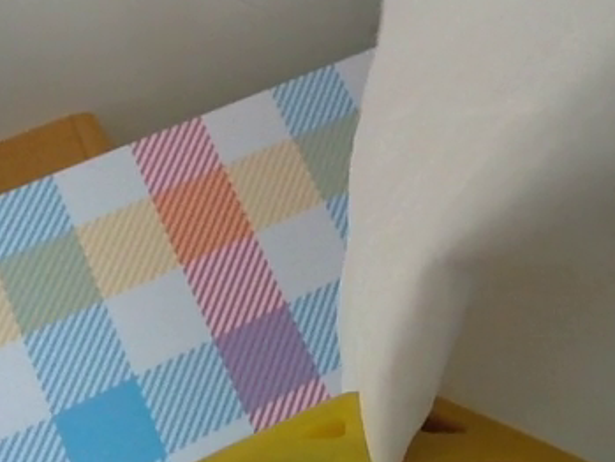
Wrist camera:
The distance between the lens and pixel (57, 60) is 100 in.
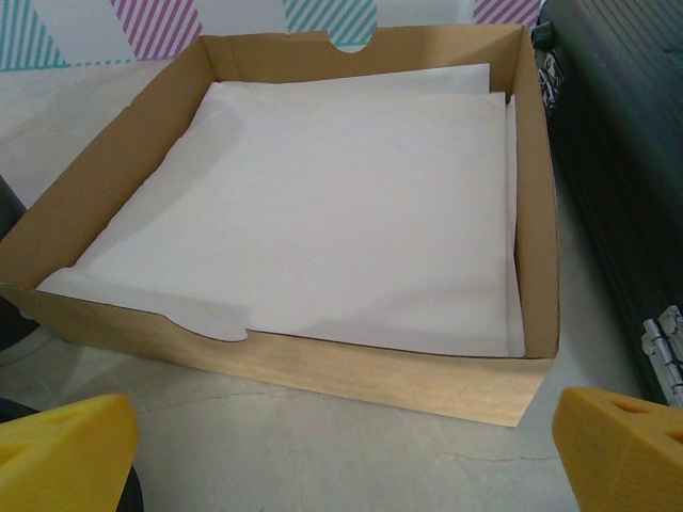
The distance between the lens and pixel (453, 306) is 7 in.
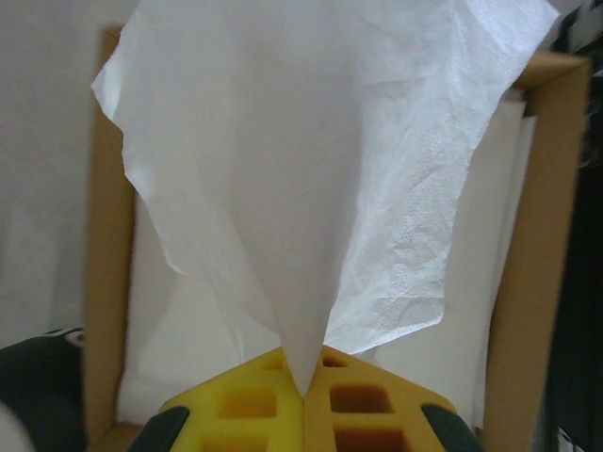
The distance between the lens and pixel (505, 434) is 7 in.
